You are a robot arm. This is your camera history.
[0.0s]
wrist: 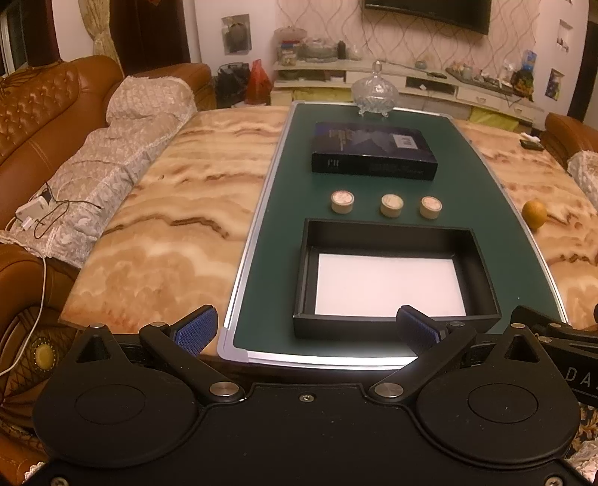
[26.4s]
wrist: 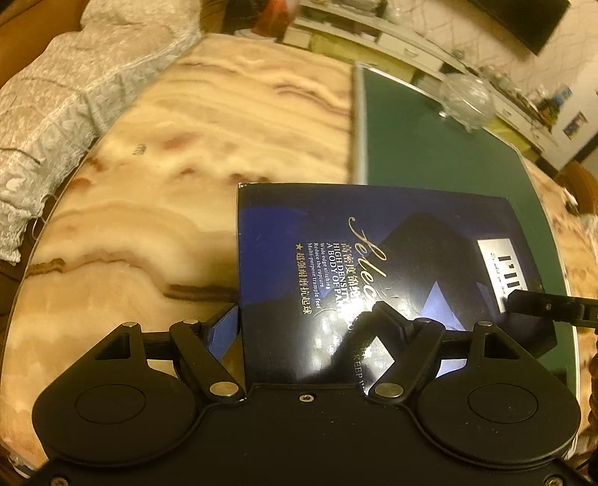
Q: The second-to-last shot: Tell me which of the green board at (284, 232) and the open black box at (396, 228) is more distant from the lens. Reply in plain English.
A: The green board is deeper.
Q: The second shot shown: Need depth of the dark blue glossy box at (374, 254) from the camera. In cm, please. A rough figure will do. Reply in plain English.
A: I'd estimate 17 cm.
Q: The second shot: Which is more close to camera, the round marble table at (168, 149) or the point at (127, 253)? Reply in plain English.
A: Closer: the point at (127, 253)
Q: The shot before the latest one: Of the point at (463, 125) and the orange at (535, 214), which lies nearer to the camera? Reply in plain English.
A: Going with the orange at (535, 214).
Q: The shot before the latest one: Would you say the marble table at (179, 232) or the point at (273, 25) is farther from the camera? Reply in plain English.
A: It's the point at (273, 25).
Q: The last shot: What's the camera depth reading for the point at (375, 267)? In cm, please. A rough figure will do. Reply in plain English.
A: Maybe 17 cm.
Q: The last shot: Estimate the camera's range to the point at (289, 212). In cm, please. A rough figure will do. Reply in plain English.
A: About 18 cm.
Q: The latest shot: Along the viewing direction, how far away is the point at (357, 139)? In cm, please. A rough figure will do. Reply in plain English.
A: Maybe 40 cm.
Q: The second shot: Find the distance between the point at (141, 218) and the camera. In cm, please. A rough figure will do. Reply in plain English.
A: The camera is 27 cm from the point at (141, 218).
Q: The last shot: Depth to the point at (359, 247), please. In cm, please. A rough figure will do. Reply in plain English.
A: It's 17 cm away.
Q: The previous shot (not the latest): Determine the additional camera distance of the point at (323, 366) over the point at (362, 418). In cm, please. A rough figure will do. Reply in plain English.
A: 27 cm more distance.
